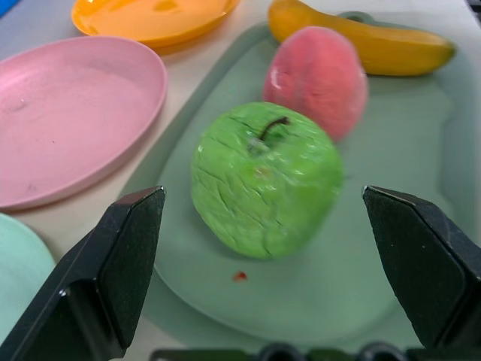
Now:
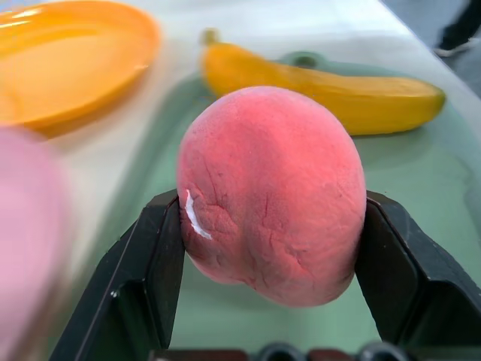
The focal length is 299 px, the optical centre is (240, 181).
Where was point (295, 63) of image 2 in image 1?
[346, 18]
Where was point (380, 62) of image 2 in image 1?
[423, 25]
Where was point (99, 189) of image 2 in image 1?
[183, 88]
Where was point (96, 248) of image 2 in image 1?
[178, 118]
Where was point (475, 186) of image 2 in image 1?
[456, 117]
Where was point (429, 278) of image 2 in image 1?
on the gripper
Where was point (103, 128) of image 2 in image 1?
[190, 53]
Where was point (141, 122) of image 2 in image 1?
[217, 51]
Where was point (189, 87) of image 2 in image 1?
[256, 31]
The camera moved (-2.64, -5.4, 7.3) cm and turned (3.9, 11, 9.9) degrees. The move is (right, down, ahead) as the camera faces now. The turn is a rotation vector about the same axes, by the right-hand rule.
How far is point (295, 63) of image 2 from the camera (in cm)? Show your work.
In image 1: (346, 18)
Lens distortion: small
Corrected for the turn = (346, 18) rotated by (-3.9, -11, -9.9) degrees = (257, 39)
Shift in x = 257 − 295 = -38 px
Pixels from centre = 257 − 240 = 17 px
Depth = (focal length × move right − pixels from centre × move ahead) ÷ shift = (299 × (-2.64) − 17 × 7.3) ÷ (-38) = (-789.36 − 124.1) ÷ (-38) = -913.46 ÷ (-38) = 24.0 cm
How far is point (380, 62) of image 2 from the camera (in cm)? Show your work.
In image 1: (423, 25)
Lens distortion: small
Corrected for the turn = (423, 25) rotated by (-3.9, -11, -9.9) degrees = (324, 40)
Shift in x = 324 − 380 = -56 px
Pixels from centre = 324 − 240 = 84 px
Depth = (focal length × move right − pixels from centre × move ahead) ÷ shift = (299 × (-2.64) − 84 × 7.3) ÷ (-56) = (-789.36 − 613.2) ÷ (-56) = -1402.56 ÷ (-56) = 25.0 cm
